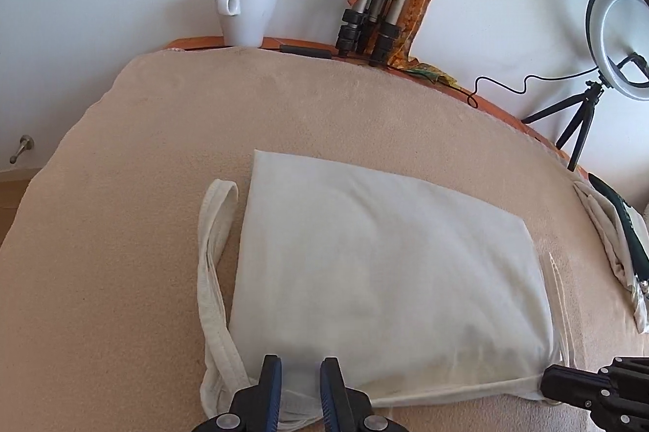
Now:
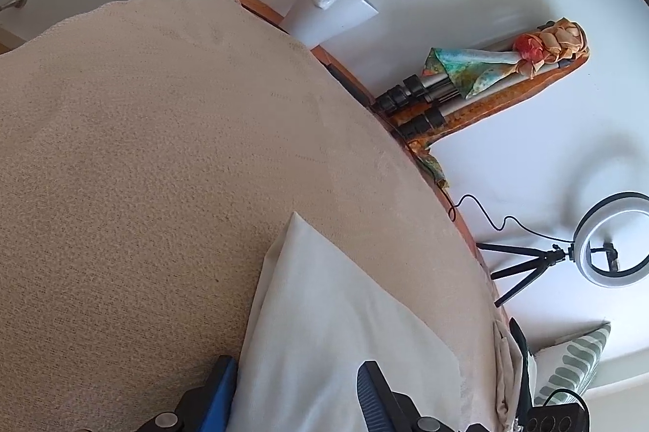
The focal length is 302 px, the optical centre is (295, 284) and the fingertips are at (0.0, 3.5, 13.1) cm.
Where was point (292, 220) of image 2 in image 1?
[254, 157]
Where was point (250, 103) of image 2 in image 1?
[214, 107]
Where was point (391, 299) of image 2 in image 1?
[386, 174]
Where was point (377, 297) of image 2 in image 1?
[363, 176]
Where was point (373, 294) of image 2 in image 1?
[357, 175]
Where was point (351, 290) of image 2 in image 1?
[332, 179]
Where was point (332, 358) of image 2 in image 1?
[333, 237]
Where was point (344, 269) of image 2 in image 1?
[318, 167]
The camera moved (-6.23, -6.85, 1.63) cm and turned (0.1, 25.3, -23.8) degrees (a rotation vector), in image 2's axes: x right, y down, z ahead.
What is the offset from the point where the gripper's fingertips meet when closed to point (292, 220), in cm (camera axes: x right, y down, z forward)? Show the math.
Same point in image 1: (254, 157)
Lens distortion: small
Corrected for the turn = (254, 157) rotated by (-0.1, -25.3, 23.8) degrees = (171, 105)
Shift in x = 171 - 292 = -121 px
Pixels from centre = 171 - 295 = -124 px
Depth = (focal length * move right - pixels from centre * move ahead) / shift = (302 * (-6.23) - (-124) * 1.63) / (-121) = (-1881.46 - (-202.12)) / (-121) = -1679.34 / (-121) = 13.9 cm
Right of the camera = (x - centre x) * depth / focal length = (292 - 295) * 13.9 / 302 = -0.1 cm
Down from the camera = (y - centre y) * depth / focal length = (220 - 284) * 13.9 / 302 = -2.9 cm
Offset = (right, down, depth) - fingertips = (-0.1, -2.9, 13.9) - (0.0, 3.5, 13.1) = (-0.1, -6.4, 0.8) cm
Between the fingers? no
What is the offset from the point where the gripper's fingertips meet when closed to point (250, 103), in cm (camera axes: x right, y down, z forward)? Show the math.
Same point in image 1: (214, 107)
Lens distortion: large, but it mostly cancels out here
Corrected for the turn = (214, 107) rotated by (-0.1, -25.3, 23.8) degrees = (150, 24)
Shift in x = 150 - 250 = -100 px
Pixels from centre = 150 - 295 = -145 px
Depth = (focal length * move right - pixels from centre * move ahead) / shift = (302 * (-6.23) - (-145) * 1.63) / (-100) = (-1881.46 - (-236.35)) / (-100) = -1645.11 / (-100) = 16.5 cm
Right of the camera ≈ -2.9 cm
Down from the camera ≈ -11.5 cm
Offset = (right, down, depth) - fingertips = (-2.9, -11.5, 16.5) - (0.0, 3.5, 13.1) = (-2.9, -15.0, 3.4) cm
Between the fingers? no
